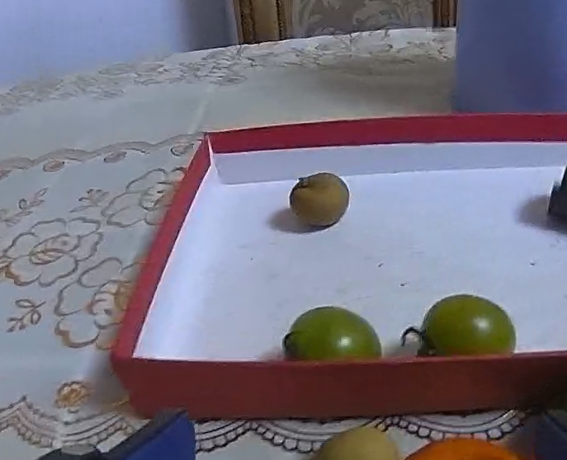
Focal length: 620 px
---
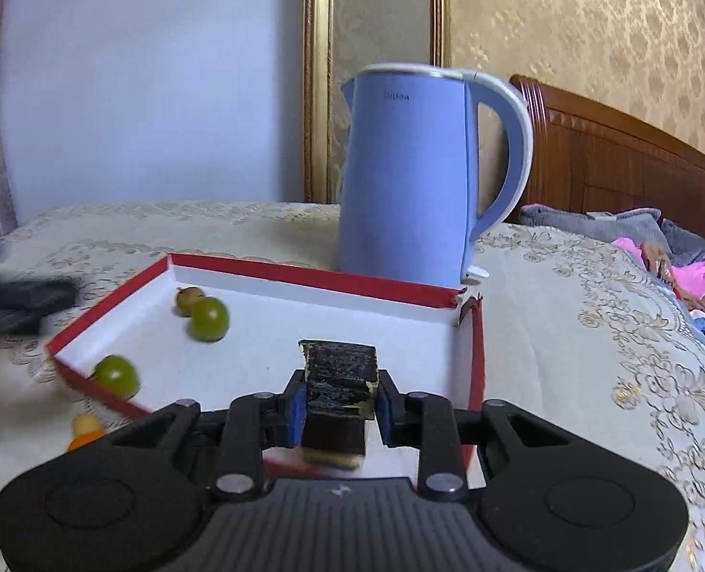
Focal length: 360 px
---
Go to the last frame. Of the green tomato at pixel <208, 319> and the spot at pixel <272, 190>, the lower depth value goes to the green tomato at pixel <208, 319>.
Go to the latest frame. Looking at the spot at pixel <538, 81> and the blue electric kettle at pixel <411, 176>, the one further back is the spot at pixel <538, 81>.
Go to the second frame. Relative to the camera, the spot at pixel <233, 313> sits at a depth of 12.5 in.
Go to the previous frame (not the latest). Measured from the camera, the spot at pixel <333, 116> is 17.7 in away.
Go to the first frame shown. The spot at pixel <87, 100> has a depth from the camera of 22.4 in.
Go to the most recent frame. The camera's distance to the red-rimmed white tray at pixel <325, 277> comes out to 12.8 in.
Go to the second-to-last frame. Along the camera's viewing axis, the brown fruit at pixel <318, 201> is 12.2 in out.
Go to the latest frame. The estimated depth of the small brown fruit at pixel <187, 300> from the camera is 11.8 in.
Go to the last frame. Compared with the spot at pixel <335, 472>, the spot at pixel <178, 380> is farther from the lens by 2.6 in.
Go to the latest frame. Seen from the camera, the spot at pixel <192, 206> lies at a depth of 25.5 in.
